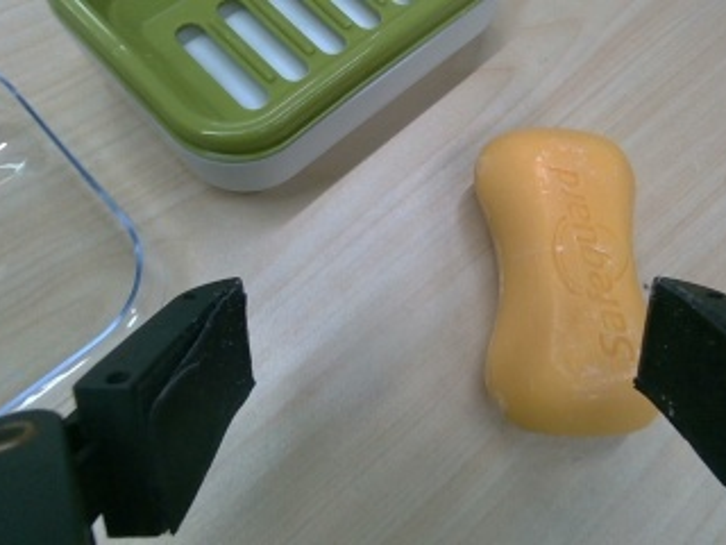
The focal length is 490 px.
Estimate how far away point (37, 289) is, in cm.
14.2
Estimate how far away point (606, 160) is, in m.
0.146
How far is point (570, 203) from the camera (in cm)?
13.9
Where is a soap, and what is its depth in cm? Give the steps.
Location: (566, 280)
Endpoints: (544, 129), (574, 434)
Span in pixels = √((574 - 544)² + (434 - 129)²) = 306 px
Real span ≈ 8.8 cm
Distance = focal length × real span / span in pixels = 490 × 8.8 / 306 = 14.1 cm
